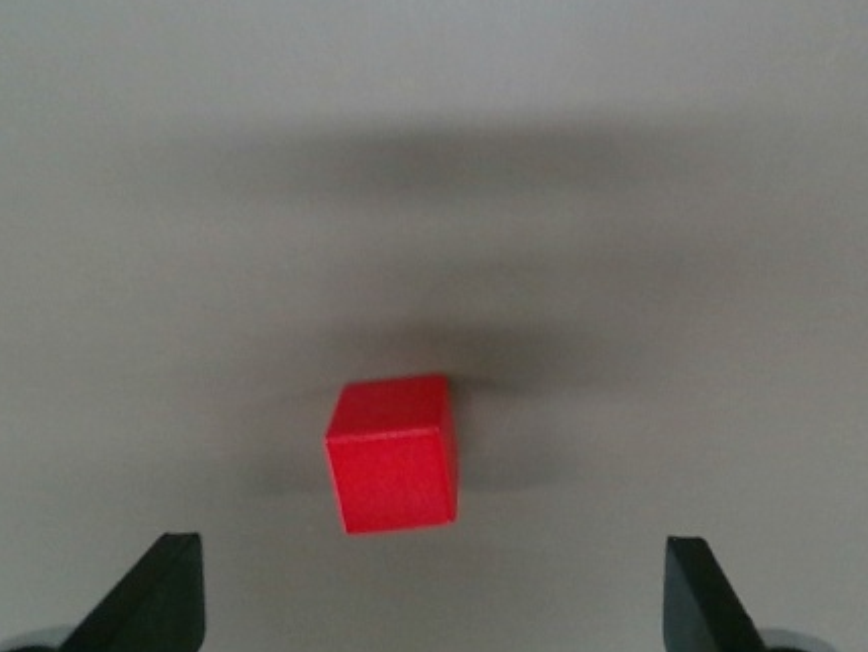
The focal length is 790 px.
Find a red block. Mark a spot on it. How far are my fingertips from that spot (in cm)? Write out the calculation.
Where the fingertips would meet: at (436, 554), depth ≈ 16.4 cm
Red block: at (391, 442), depth ≈ 31.9 cm
Ahead = object depth - fingertip depth = 31.9 - 16.4 = 15.5 cm
Right of the fingertips ≈ -2.8 cm
Down from the fingertips ≈ 1.3 cm
Distance = √(ahead² + right² + down²) = √(15.5² + (-2.8)² + 1.3²) = 15.8 cm
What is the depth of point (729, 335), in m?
0.36
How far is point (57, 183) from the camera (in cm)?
33.7
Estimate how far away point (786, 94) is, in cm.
32.6
